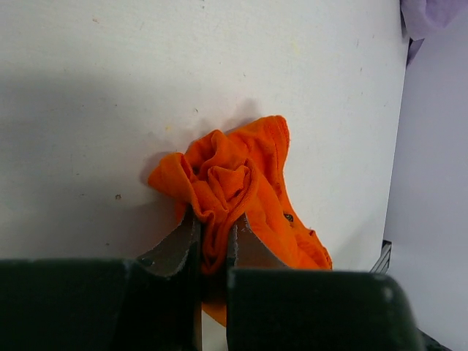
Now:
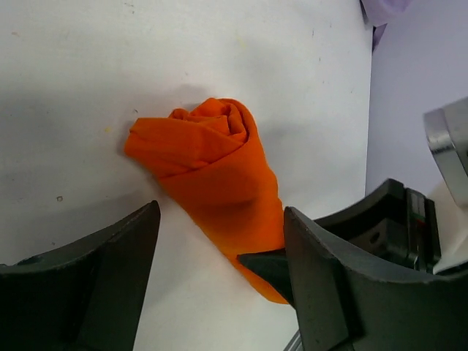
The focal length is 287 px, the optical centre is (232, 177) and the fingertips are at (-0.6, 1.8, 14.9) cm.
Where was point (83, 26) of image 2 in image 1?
[157, 17]
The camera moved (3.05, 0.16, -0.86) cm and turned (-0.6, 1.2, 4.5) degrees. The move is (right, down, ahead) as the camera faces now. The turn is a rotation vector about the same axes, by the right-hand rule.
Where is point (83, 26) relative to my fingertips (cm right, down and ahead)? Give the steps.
Match in image 1: (157, 17)
Lens distortion: small
With the camera's turn undone = (157, 17) rotated by (0.6, -1.2, -4.5) degrees = (137, 19)
Parallax in x = 137 − 83 = 54 px
Pixels from centre = 137 − 232 = -95 px
Depth = (focal length × move right − pixels from centre × move ahead) / parallax = (287 × 3.05 − (-95) × (-0.86)) / 54 = (875.35 − 81.7) / 54 = 793.65 / 54 = 14.7 cm
Right of the camera ≈ -7.8 cm
Down from the camera ≈ -7.8 cm
From the fingertips = (right, down, depth) − fingertips = (-7.8, -7.8, 14.7) − (-0.6, 1.8, 14.9) = (-7.2, -9.6, -0.2) cm
Between the fingers? no
